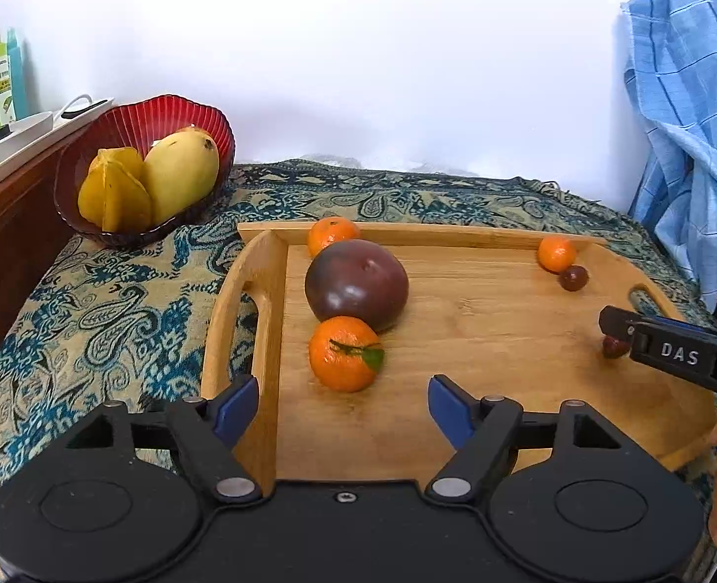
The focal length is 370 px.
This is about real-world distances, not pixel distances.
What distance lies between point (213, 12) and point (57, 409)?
21.32 inches

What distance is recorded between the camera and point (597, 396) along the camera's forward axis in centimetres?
20.8

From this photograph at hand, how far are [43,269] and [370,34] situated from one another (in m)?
0.542

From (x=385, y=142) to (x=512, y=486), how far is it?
56.9 cm

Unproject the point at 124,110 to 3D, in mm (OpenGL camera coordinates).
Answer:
(-299, 234, -362)

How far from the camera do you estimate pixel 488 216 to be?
409 millimetres

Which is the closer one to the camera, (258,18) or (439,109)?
(258,18)

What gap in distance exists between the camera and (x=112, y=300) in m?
0.255

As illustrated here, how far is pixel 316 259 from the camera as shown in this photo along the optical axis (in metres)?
0.228

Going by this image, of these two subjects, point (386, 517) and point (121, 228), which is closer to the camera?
point (386, 517)

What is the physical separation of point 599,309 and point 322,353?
0.819 feet

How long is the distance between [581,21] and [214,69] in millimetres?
614

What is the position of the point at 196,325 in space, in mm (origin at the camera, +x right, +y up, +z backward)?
(-109, -23, -231)

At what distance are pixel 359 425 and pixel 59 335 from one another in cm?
25.1

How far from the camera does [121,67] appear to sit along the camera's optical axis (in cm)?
42.2

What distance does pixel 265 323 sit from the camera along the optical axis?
228 mm

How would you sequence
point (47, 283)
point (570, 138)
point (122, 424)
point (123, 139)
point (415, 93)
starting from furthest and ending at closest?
point (570, 138), point (415, 93), point (123, 139), point (47, 283), point (122, 424)

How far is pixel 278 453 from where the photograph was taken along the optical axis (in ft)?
0.563

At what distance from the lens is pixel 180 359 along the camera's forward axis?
21.0 cm

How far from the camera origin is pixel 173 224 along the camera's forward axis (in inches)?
12.46

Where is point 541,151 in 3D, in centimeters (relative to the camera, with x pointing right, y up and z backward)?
(33.0, 25.0, -57.2)

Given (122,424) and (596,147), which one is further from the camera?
(596,147)

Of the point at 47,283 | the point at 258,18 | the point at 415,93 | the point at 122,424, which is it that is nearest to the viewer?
the point at 122,424
